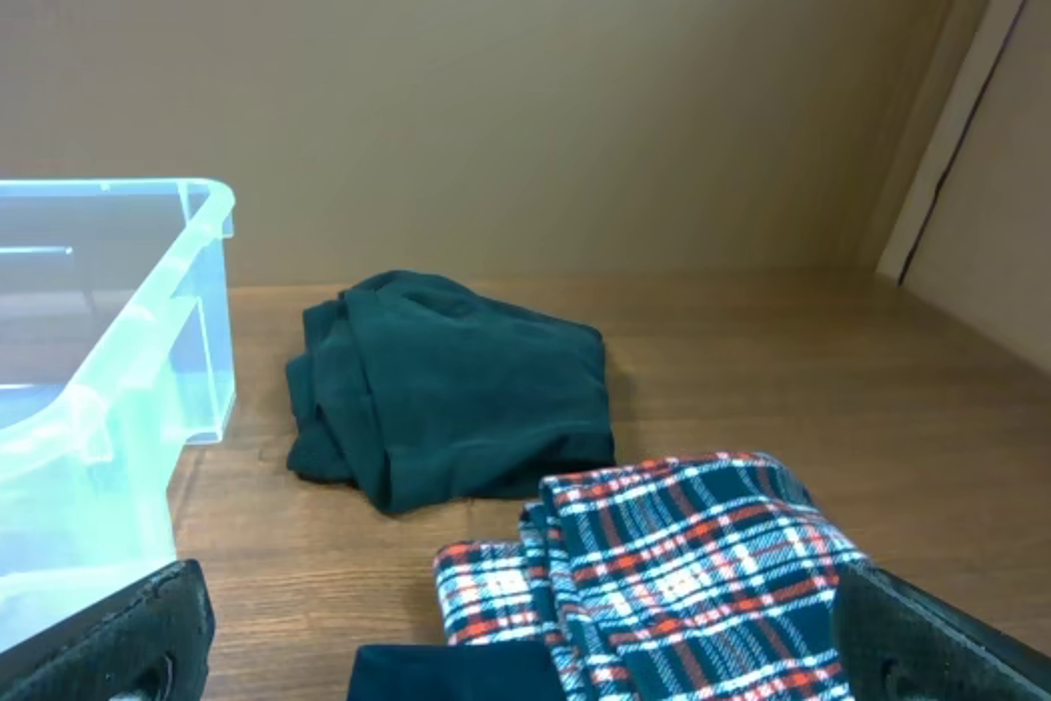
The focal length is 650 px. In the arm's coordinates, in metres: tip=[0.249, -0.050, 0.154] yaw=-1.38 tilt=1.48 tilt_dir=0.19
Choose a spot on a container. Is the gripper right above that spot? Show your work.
Container: pixel (71, 347)
Going straight down, the gripper lands: below the picture
Gap right in the picture ≈ -0.294 m
Gap up in the picture ≈ 0.292 m
Picture right, in the arm's axes = (cos(yaw), sin(yaw)) = (cos(-1.38), sin(-1.38)) = (0.190, -0.982)
Picture up, in the arm's axes = (-sin(yaw), cos(yaw)) = (0.982, 0.190)
Move = gap right × picture right + gap up × picture up = -0.294 × (0.190, -0.982) + 0.292 × (0.982, 0.190) = (0.231, 0.344) m
Target = tip + move = (0.249, -0.050) + (0.231, 0.344) = (0.480, 0.294) m
Distance to move = √(0.231² + 0.344²) = 0.414 m
Lined up (within 0.02 m)? 0.414 ≥ 0.02, so no
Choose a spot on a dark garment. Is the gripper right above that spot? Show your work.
Dark garment: pixel (449, 383)
Going straight down, the gripper lands: below the picture
Gap right in the picture ≈ -0.047 m
Gap up in the picture ≈ 0.261 m
Picture right, in the arm's axes = (cos(yaw), sin(yaw)) = (cos(-1.38), sin(-1.38)) = (0.190, -0.982)
Picture up, in the arm's axes = (-sin(yaw), cos(yaw)) = (0.982, 0.190)
Move = gap right × picture right + gap up × picture up = -0.047 × (0.190, -0.982) + 0.261 × (0.982, 0.190) = (0.247, 0.096) m
Target = tip + move = (0.249, -0.050) + (0.247, 0.096) = (0.496, 0.046) m
Distance to move = √(0.247² + 0.096²) = 0.265 m
Lined up (within 0.02 m)? 0.265 ≥ 0.02, so no
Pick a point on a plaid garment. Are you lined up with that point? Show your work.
Plaid garment: pixel (679, 553)
Going straight down, the gripper lands: below the picture
Gap right in the picture ≈ 0.069 m
Gap up in the picture ≈ 0.140 m
Picture right, in the arm's axes = (cos(yaw), sin(yaw)) = (cos(-1.38), sin(-1.38)) = (0.190, -0.982)
Picture up, in the arm's axes = (-sin(yaw), cos(yaw)) = (0.982, 0.190)
Move = gap right × picture right + gap up × picture up = 0.069 × (0.190, -0.982) + 0.140 × (0.982, 0.190) = (0.151, -0.041) m
Target = tip + move = (0.249, -0.050) + (0.151, -0.041) = (0.400, -0.091) m
Distance to move = √(0.151² + (-0.041)²) = 0.156 m
Lined up (within 0.02 m)? 0.156 ≥ 0.02, so no
